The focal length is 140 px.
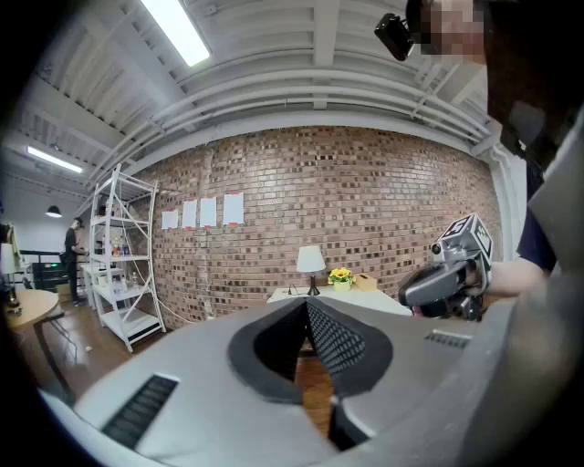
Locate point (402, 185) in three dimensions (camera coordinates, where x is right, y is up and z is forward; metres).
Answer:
(1.026, 0.441, 1.162)

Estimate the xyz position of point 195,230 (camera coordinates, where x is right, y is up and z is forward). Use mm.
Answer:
(-1066, -9, 1205)

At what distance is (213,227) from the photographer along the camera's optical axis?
120.0cm

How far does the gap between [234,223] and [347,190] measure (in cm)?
106.7

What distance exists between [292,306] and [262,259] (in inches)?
44.29

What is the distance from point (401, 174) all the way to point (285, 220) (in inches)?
49.51

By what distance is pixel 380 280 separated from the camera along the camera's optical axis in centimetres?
108.5

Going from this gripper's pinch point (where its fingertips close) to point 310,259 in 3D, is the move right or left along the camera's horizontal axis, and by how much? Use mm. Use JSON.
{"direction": "right", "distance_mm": 61}

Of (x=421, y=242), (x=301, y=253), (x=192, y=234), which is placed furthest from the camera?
(x=192, y=234)

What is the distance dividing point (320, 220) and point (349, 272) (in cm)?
48.6

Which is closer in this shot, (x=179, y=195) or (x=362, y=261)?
(x=362, y=261)

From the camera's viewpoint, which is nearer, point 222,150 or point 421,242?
point 421,242

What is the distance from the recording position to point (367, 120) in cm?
124.2

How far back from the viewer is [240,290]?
1132 mm

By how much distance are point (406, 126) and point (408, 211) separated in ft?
3.82

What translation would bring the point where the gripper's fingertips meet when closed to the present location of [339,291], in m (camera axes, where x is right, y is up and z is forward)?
(0.281, -0.402, 0.830)

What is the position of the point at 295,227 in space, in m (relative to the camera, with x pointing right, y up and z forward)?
(-0.045, 0.016, 1.169)

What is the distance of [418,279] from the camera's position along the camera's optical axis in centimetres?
14.2

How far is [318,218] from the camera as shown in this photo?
1.17 metres

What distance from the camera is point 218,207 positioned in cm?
121.6

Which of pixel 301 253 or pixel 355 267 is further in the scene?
pixel 355 267

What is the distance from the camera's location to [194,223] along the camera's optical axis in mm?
1211

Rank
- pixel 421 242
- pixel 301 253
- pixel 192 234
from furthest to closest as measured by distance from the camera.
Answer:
pixel 192 234 → pixel 421 242 → pixel 301 253

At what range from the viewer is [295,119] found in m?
1.27

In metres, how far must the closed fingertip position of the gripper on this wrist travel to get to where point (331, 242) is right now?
1.07

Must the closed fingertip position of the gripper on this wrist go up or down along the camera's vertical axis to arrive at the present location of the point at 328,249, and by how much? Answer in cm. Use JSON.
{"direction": "down", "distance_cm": 11.6}

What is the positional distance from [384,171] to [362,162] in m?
0.24
